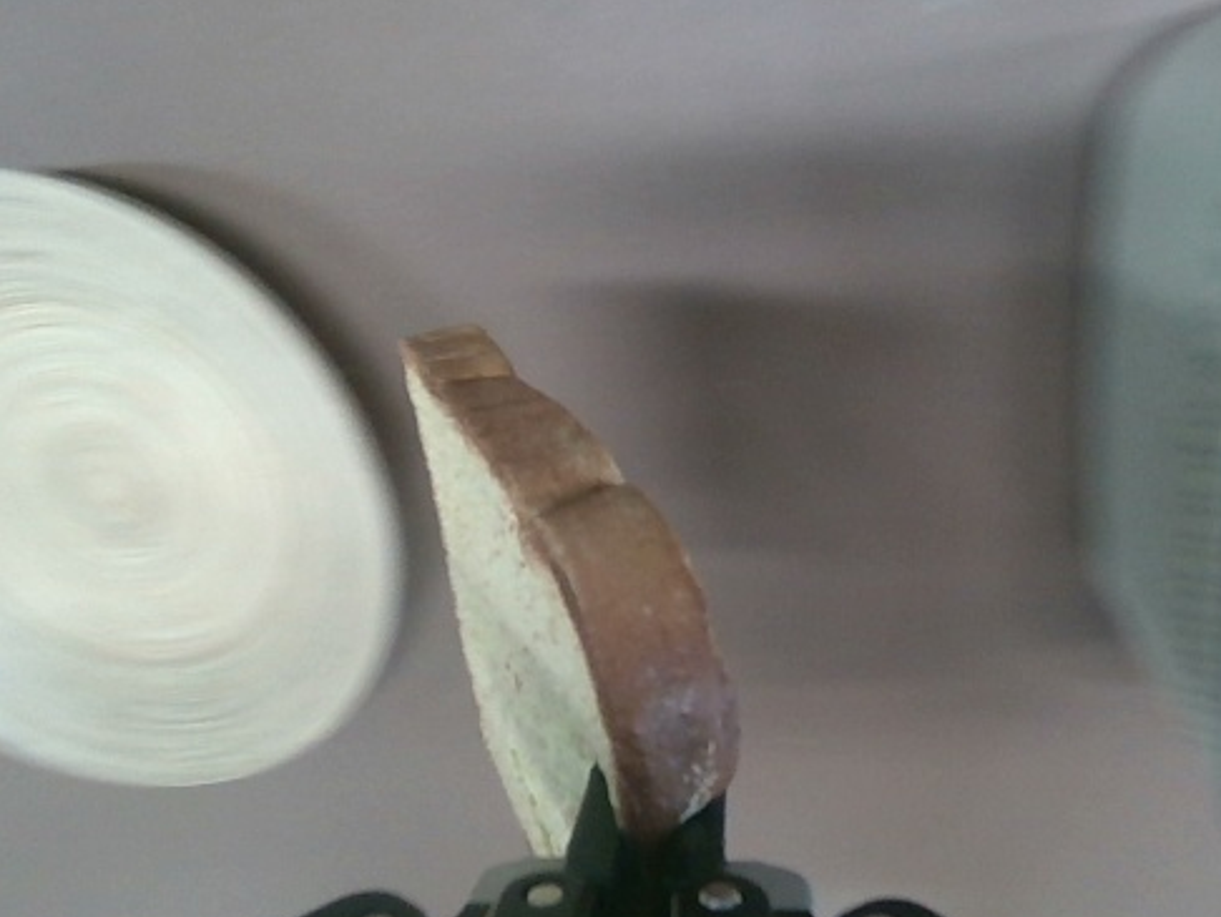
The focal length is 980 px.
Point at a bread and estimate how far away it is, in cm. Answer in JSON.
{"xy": [584, 624], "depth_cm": 13.0}
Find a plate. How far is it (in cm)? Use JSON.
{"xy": [159, 541], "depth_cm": 46.6}
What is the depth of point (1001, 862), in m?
0.51
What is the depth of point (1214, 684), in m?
0.28
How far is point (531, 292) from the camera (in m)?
0.41
